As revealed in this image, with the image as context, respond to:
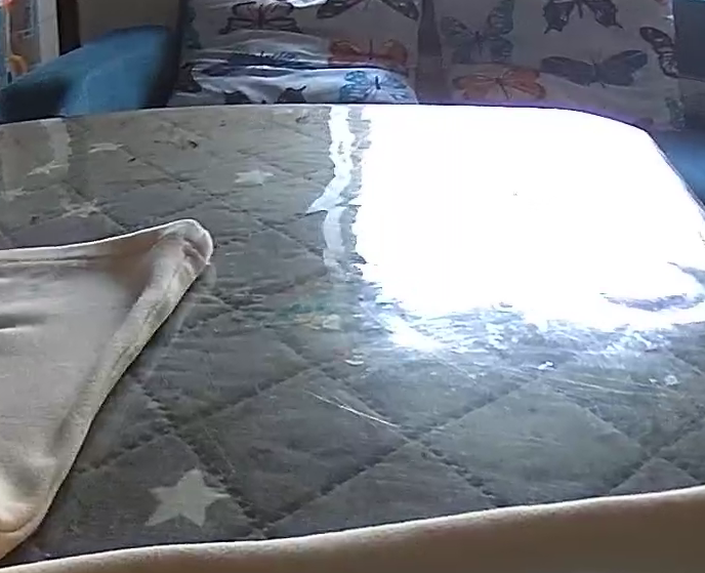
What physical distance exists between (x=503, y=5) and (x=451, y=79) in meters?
0.233

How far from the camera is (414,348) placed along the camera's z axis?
0.886 feet

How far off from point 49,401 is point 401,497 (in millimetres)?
122

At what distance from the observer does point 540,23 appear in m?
1.796

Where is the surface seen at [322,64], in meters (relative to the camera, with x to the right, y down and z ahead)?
(-0.087, -0.548, 1.821)

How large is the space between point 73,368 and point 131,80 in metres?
1.582

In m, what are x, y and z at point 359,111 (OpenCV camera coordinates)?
(0.002, -0.134, 0.574)

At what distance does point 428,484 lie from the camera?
20.7 centimetres

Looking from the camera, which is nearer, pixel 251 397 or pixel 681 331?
pixel 251 397

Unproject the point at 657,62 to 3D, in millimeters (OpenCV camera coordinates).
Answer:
(739, -603, 1781)

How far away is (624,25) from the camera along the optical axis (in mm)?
1769

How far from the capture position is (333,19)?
185.7cm

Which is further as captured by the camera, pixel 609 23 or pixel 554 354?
pixel 609 23

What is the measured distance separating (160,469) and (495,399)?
108 millimetres

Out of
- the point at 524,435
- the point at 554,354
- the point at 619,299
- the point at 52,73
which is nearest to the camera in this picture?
the point at 524,435

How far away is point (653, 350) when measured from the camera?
0.879 feet

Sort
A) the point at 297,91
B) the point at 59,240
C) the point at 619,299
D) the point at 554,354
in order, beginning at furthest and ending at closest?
the point at 297,91 > the point at 59,240 > the point at 619,299 > the point at 554,354

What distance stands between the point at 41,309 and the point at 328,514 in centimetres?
16.7

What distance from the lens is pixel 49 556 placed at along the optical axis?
0.185 m

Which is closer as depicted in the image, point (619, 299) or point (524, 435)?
point (524, 435)

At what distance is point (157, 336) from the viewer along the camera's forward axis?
28.3 cm

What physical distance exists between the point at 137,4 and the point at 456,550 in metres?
2.237

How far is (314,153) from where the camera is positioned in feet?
1.572
